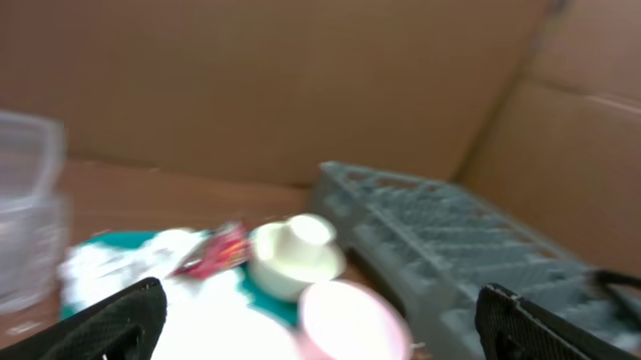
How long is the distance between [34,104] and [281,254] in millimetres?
420

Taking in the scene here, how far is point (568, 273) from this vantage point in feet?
2.15

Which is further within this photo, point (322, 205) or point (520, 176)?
point (520, 176)

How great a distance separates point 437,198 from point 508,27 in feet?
1.56

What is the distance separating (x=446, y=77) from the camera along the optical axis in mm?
825

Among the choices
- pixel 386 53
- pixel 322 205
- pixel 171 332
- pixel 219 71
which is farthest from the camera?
pixel 386 53

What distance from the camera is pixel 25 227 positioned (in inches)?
10.82

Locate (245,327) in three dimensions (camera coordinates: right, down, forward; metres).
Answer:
(-0.073, 0.143, 0.316)

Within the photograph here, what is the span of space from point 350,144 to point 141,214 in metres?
0.48

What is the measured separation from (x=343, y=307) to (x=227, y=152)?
1.283ft

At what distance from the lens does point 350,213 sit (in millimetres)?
568

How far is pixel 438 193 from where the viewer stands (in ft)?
2.86

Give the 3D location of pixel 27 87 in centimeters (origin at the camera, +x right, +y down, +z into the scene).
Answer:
(-40.8, -12.9, 45.2)

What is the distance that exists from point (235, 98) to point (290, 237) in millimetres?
328

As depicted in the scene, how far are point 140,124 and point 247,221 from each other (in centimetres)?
24.0

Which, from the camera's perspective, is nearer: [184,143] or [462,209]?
[184,143]

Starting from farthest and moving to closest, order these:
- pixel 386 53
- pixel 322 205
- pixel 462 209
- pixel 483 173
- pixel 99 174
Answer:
pixel 483 173 → pixel 462 209 → pixel 386 53 → pixel 322 205 → pixel 99 174

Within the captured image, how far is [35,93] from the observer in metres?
0.46

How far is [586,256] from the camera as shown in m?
0.78

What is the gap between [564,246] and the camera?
82.1 cm

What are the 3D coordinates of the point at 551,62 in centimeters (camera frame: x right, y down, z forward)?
(63.2, -32.2, 88.0)

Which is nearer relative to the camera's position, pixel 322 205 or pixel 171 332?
pixel 171 332

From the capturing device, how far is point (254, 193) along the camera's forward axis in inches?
25.00
